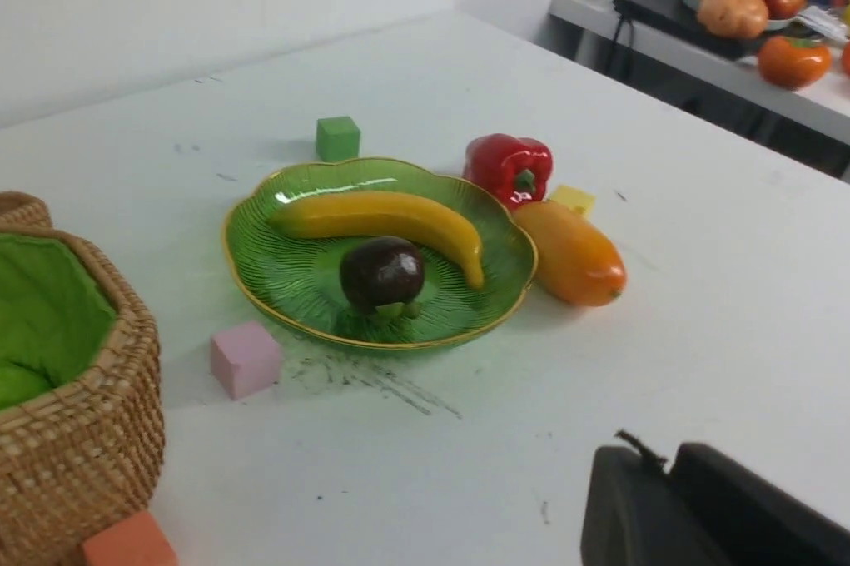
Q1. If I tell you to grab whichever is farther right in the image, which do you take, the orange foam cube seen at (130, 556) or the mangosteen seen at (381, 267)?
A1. the mangosteen

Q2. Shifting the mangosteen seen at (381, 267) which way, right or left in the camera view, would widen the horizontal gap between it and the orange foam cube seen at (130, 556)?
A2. right

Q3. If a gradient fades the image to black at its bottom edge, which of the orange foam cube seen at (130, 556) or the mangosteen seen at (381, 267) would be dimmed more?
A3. the orange foam cube

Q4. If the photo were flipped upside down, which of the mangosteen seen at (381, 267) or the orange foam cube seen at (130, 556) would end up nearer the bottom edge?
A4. the mangosteen

